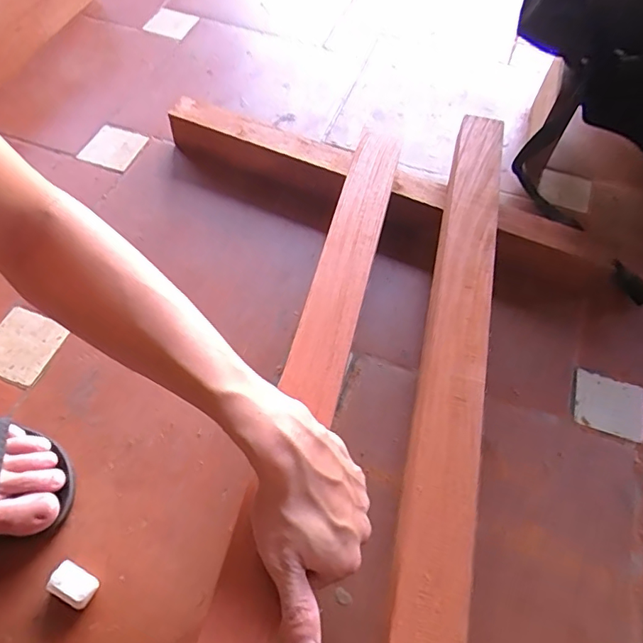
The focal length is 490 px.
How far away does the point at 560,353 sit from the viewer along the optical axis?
54.3 cm

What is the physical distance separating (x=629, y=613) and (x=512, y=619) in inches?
3.96

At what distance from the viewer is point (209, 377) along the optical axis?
320 mm

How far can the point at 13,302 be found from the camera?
0.549 metres

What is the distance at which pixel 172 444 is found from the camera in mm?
474

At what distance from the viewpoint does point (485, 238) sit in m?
0.479

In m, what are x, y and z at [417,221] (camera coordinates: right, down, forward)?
(0.116, -0.120, 0.589)

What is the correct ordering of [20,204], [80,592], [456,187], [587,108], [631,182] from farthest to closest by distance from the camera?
[631,182], [587,108], [456,187], [80,592], [20,204]

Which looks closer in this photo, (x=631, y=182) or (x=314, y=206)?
(x=314, y=206)

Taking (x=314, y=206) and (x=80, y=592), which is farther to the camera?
(x=314, y=206)

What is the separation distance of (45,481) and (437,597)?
1.101 ft

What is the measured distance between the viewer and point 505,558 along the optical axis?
43.9 cm

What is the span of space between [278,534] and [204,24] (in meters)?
0.811

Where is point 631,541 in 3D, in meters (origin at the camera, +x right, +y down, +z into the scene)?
(0.283, 0.200, 0.447)

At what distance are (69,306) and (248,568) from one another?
211mm

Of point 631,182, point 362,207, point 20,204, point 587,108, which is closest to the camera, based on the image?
point 20,204

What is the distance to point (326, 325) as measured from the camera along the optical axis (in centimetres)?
42.8

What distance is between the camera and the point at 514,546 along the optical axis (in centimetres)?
44.2

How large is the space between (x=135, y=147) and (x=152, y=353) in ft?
1.456

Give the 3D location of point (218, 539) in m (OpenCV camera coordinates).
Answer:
(-0.092, 0.194, 0.435)

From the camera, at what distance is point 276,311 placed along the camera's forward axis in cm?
55.0

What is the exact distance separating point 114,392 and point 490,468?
377 millimetres
